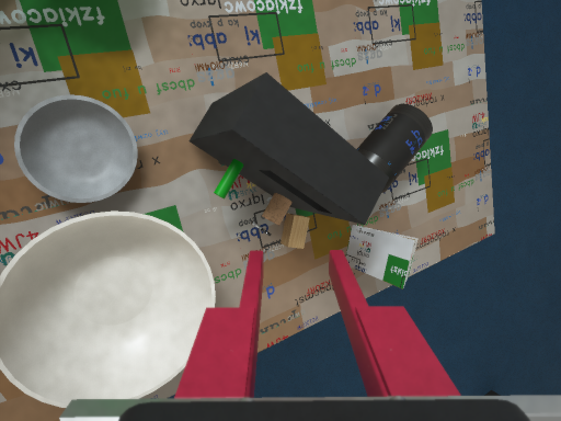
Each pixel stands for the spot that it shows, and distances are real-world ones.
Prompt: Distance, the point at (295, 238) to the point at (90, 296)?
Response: about 19.0 centimetres

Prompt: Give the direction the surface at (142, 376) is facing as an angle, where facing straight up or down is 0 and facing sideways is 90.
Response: about 65 degrees

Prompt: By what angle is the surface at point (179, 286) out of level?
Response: about 44 degrees

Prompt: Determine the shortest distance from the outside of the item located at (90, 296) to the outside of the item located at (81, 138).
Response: about 1.6 centimetres

